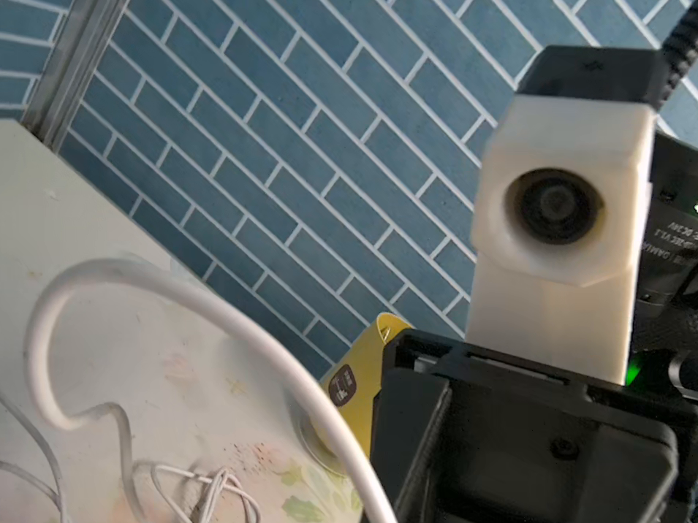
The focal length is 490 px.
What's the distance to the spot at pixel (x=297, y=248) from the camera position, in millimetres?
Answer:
679 millimetres, roughly.
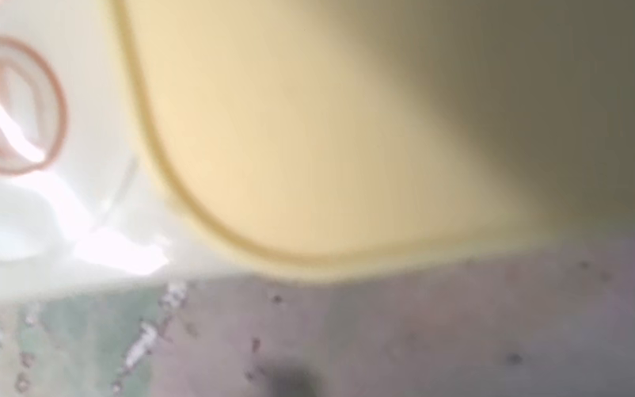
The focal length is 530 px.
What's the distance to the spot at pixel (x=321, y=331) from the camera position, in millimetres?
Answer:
78 millimetres, roughly.
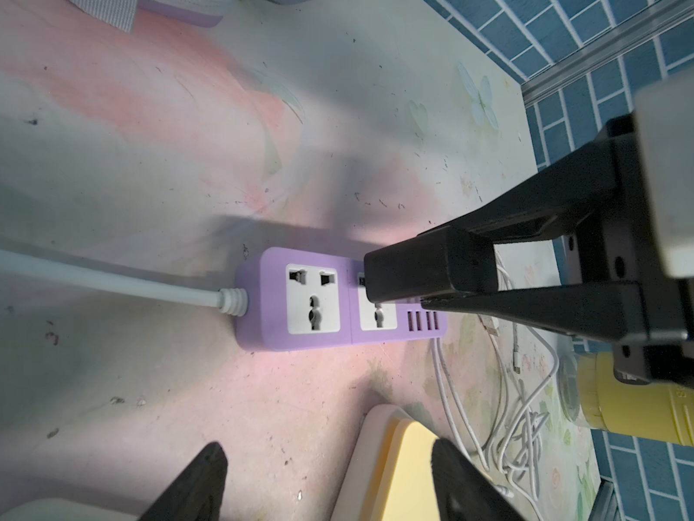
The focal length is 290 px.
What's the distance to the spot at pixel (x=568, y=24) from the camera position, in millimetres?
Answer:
491 millimetres, roughly.
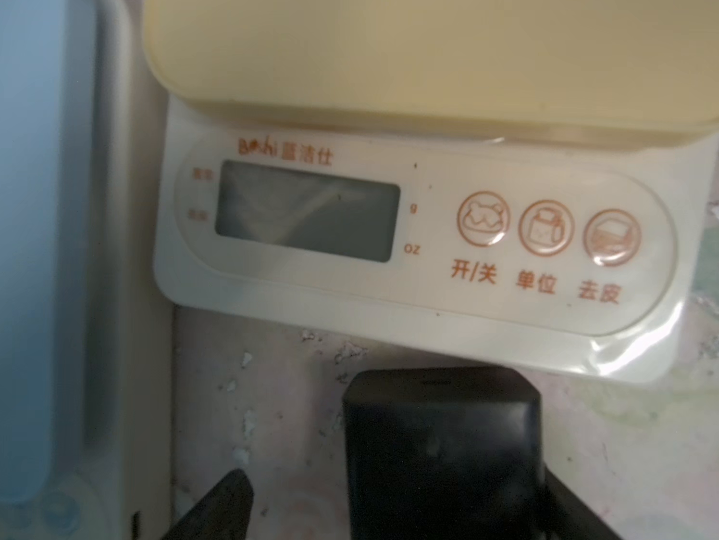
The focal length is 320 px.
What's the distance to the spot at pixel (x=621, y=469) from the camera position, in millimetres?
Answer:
87 millimetres, roughly.
